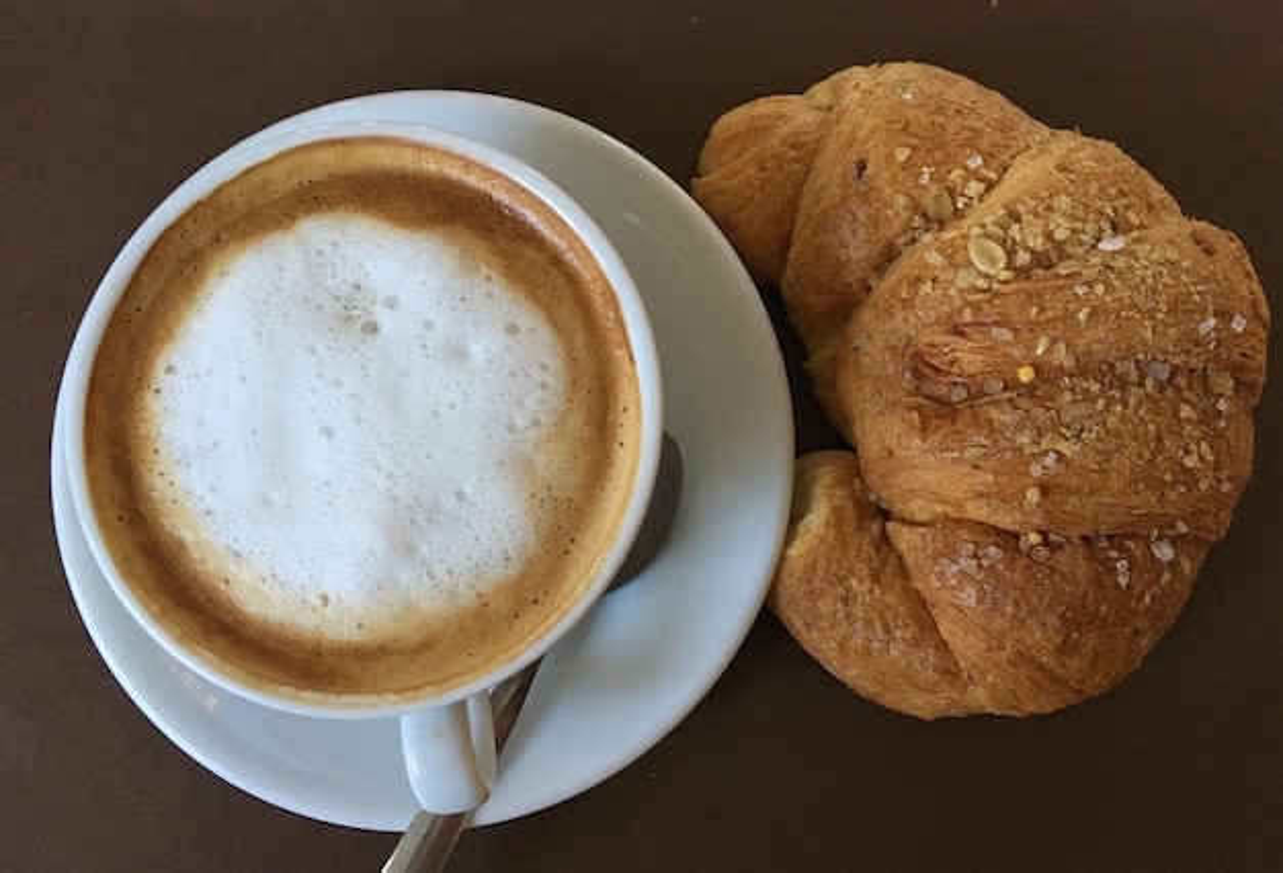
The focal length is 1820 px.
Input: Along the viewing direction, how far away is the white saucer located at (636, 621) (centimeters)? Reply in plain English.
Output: Relative to the camera, the white saucer located at (636, 621) sits at a depth of 36.1 cm.
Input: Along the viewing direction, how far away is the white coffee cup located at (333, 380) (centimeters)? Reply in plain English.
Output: Relative to the camera, the white coffee cup located at (333, 380) sits at a depth of 31.4 cm.
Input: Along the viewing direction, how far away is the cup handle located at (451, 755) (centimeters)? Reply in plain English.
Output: Relative to the camera, the cup handle located at (451, 755) sits at a depth of 32.0 cm.
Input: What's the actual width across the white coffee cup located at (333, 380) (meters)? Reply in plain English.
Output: The width of the white coffee cup located at (333, 380) is 0.103 m.
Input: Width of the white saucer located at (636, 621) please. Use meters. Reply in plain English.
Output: From the image, the width of the white saucer located at (636, 621) is estimated at 0.137 m.
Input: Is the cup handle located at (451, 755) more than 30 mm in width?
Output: No
